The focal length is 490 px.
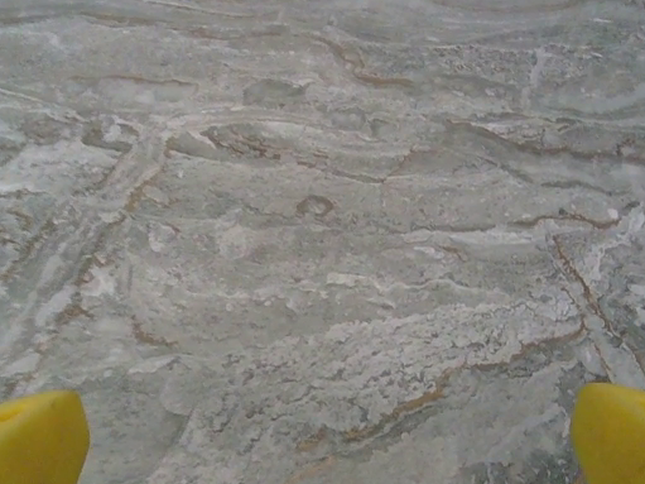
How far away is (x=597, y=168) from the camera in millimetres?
220

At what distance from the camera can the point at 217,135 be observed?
229 mm

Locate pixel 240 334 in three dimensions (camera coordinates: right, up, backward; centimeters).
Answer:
(-2.8, -3.2, -17.2)

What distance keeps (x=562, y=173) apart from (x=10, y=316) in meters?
0.229

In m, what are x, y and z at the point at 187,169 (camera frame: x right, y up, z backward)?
(-0.059, 0.032, -0.217)

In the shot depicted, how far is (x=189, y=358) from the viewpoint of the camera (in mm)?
166

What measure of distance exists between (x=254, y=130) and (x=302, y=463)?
0.147 metres

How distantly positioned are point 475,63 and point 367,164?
100mm

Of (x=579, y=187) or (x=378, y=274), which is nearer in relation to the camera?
(x=378, y=274)

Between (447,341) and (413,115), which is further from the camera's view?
(413,115)

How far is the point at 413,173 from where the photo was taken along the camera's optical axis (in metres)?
0.216

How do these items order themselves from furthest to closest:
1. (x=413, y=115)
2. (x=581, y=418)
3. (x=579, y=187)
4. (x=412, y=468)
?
1. (x=413, y=115)
2. (x=579, y=187)
3. (x=412, y=468)
4. (x=581, y=418)

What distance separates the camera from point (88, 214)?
201mm

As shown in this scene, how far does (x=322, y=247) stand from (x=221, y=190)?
0.052m

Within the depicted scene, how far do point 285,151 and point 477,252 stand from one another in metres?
0.095

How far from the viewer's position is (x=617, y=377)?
164 millimetres

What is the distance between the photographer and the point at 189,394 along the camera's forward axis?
15.9 centimetres

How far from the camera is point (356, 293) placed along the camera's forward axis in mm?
181

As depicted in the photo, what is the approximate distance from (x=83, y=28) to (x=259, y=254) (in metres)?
0.194

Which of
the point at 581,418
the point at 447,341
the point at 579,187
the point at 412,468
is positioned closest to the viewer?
the point at 581,418

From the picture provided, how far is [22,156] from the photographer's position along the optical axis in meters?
0.220

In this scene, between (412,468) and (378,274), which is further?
(378,274)

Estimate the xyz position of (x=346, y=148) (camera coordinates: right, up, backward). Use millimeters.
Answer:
(11, 43, -225)
